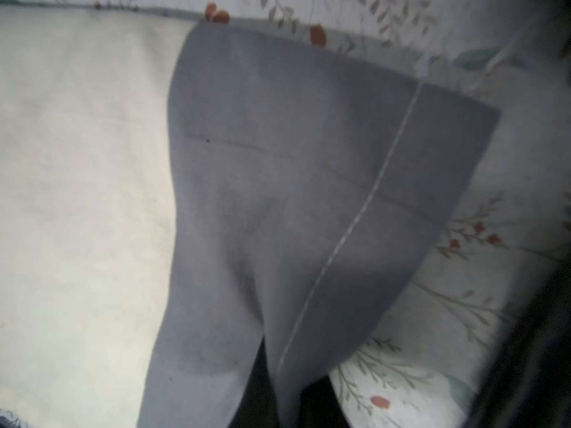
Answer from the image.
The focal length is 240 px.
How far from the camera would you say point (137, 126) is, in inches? 3.5 inches
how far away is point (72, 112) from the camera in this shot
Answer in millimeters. 94 millimeters
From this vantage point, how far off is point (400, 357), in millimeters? 103 millimeters
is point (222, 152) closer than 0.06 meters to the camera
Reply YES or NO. NO
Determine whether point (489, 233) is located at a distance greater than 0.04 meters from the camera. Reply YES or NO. YES
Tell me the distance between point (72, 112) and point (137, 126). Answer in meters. 0.028 meters
